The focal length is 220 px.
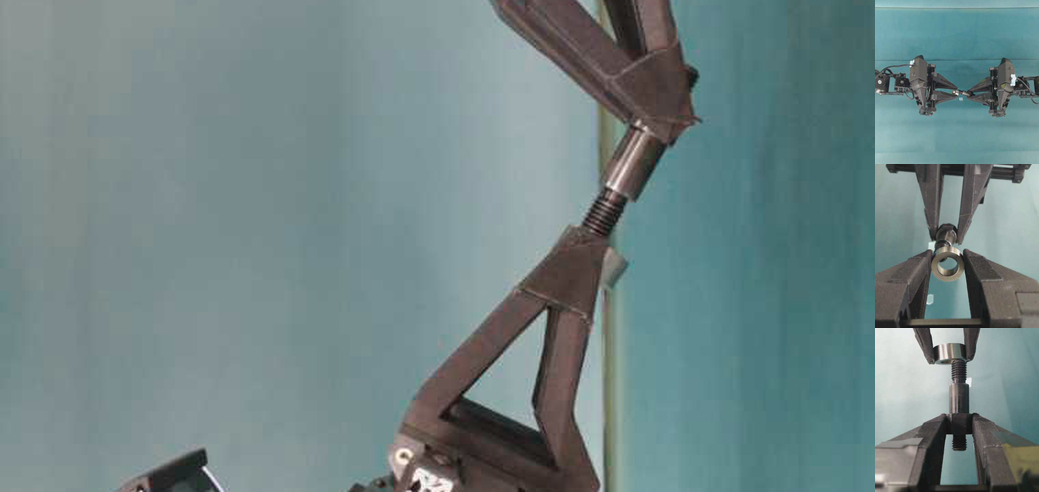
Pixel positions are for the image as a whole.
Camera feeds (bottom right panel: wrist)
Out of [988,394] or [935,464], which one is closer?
[935,464]

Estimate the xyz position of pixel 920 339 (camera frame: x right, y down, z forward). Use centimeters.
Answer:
(-2.4, -4.7, 15.0)

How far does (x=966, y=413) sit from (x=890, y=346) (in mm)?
270

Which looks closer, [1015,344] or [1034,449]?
[1034,449]

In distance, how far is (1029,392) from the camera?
11.06 inches

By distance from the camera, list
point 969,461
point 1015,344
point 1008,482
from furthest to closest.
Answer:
point 1015,344
point 969,461
point 1008,482

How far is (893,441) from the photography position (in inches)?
3.85

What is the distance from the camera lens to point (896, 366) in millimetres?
350

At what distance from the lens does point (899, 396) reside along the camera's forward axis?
12.51 inches

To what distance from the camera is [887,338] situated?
38.9cm

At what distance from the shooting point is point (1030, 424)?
25.9 centimetres

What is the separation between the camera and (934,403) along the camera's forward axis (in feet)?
0.988

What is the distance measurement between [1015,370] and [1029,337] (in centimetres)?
6.6

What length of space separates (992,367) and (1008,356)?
0.092ft

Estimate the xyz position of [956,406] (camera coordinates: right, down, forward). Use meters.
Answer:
(-0.001, -0.002, 0.158)

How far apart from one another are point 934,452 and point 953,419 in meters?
0.046

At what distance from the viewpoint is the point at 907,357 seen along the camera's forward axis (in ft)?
1.167
